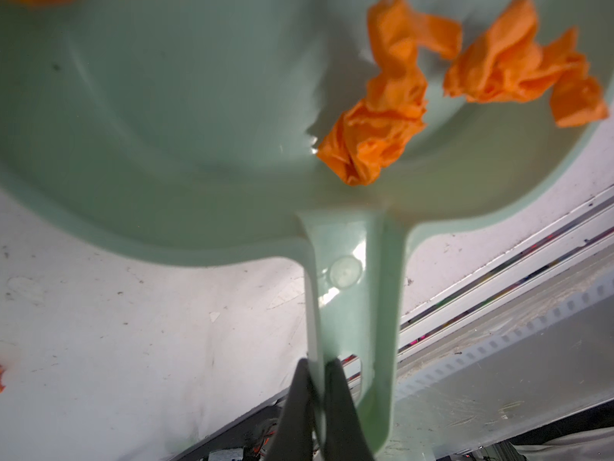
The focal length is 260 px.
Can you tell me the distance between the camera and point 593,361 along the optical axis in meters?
0.29

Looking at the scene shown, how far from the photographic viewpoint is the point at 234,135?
8.9cm

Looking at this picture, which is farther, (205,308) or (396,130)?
(205,308)

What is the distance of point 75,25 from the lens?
7.0cm

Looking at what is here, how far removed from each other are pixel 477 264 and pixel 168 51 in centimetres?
17.5

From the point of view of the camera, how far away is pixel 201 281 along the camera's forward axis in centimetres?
13.3

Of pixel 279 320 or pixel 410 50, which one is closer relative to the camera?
pixel 410 50

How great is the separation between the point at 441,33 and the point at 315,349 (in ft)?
0.29

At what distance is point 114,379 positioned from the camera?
179mm

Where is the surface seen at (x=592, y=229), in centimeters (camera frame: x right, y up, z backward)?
(17.6, 0.1, -15.0)

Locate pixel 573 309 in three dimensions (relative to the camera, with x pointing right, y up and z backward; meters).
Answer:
(0.221, -0.061, -0.203)

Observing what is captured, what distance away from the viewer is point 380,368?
86mm

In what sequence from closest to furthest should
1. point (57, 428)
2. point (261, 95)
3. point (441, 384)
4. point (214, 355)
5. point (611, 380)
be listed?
1. point (261, 95)
2. point (214, 355)
3. point (57, 428)
4. point (441, 384)
5. point (611, 380)

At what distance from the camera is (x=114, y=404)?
0.658 feet

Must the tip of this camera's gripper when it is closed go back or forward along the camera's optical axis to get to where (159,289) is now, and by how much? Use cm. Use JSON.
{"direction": "forward", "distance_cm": 3.9}

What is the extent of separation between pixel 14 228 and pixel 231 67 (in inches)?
4.02

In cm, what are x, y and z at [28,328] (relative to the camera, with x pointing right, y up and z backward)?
(-13.9, -4.6, -13.9)

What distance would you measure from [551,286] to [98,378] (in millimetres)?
313

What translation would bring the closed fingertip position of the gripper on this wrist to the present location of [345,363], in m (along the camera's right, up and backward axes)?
(0.014, -0.008, -0.027)

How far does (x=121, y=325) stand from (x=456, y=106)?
18.7cm

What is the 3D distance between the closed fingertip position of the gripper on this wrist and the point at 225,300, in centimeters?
7.0

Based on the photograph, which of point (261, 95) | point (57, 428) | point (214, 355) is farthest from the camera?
point (57, 428)

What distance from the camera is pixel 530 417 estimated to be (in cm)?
41.6

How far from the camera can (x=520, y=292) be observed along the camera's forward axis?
18.3 centimetres

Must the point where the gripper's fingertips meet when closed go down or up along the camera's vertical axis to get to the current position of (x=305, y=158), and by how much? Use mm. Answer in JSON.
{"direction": "up", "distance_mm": 74}

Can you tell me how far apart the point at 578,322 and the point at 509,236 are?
0.17 m
